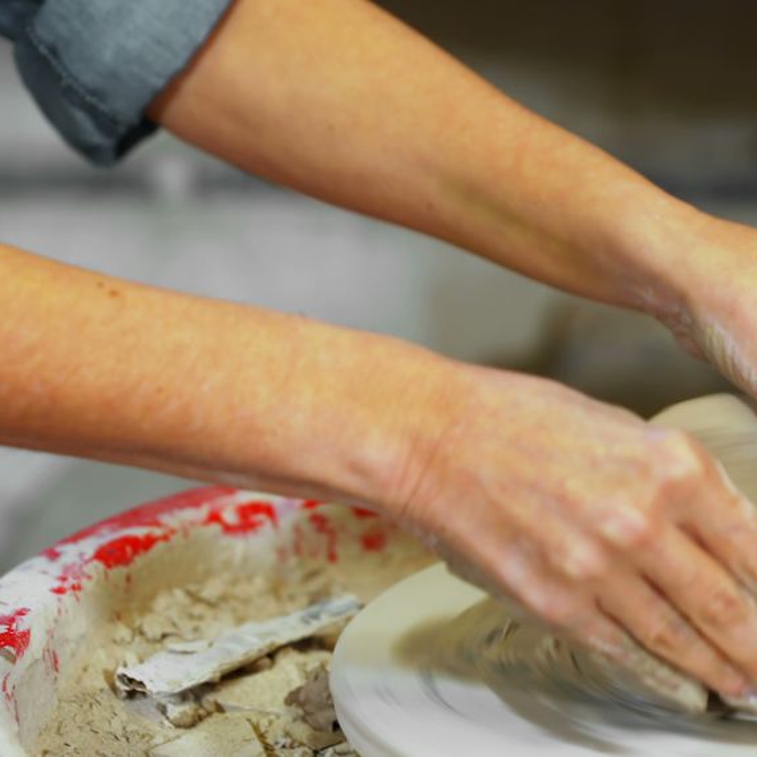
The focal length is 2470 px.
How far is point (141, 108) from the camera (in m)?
0.914
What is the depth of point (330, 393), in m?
0.710
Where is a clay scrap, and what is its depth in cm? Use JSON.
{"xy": [229, 648], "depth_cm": 90.4}
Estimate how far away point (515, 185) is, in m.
0.886
